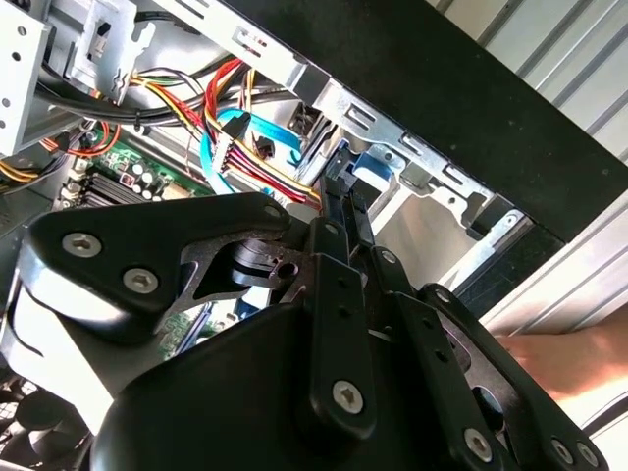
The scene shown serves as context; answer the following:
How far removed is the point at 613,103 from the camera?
30.5 centimetres

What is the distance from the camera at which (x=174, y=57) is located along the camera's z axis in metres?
0.295

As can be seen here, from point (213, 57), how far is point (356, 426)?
0.977ft

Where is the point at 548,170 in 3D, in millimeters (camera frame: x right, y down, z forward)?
(91, -25, 149)

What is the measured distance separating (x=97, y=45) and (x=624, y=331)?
1.800ft

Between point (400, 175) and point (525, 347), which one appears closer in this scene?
point (400, 175)

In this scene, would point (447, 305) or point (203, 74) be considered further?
point (203, 74)

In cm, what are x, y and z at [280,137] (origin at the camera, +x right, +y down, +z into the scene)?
(-1.8, -5.2, 21.2)

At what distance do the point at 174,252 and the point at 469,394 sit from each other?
0.067m

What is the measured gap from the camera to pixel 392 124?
0.147m

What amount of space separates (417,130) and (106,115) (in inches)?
8.16

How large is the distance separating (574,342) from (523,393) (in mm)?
412

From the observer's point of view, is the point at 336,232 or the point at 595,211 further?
the point at 595,211

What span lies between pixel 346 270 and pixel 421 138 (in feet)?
0.234

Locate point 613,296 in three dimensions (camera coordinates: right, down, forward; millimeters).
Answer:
(311, 65, 397)

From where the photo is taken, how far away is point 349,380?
68 mm

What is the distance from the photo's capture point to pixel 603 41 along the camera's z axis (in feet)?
0.932

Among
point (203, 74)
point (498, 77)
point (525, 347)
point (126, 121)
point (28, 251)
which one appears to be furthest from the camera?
point (525, 347)

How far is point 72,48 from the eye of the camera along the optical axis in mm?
284

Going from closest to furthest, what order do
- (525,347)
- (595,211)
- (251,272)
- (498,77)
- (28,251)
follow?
(28,251), (251,272), (498,77), (595,211), (525,347)

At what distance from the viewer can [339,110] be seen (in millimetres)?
147

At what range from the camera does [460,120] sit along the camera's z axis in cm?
14.1

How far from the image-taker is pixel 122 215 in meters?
0.082
